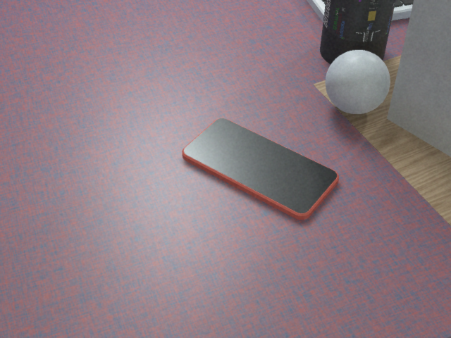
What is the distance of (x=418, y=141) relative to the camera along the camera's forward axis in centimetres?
69.9

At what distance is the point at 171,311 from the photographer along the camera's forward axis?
1.817ft

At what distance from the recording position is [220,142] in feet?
2.247

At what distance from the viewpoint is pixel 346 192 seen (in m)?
0.648

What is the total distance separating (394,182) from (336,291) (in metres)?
0.145

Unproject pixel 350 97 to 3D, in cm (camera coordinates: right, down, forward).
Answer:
(12.6, -7.2, 68.9)

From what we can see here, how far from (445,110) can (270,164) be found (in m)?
0.176

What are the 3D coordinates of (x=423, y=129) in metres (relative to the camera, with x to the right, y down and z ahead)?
(0.201, -0.040, 0.692)

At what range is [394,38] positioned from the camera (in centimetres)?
83.1

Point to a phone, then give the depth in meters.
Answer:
(261,167), 0.660 meters

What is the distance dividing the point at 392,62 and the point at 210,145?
0.849 feet

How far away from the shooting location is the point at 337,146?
0.693m

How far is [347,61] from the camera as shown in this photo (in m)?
0.690

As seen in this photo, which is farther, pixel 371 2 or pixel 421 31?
pixel 371 2

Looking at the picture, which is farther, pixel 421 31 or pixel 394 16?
pixel 394 16

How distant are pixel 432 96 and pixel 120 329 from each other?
36.7 cm

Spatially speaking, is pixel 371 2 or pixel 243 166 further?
pixel 371 2

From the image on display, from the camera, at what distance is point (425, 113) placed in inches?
26.77
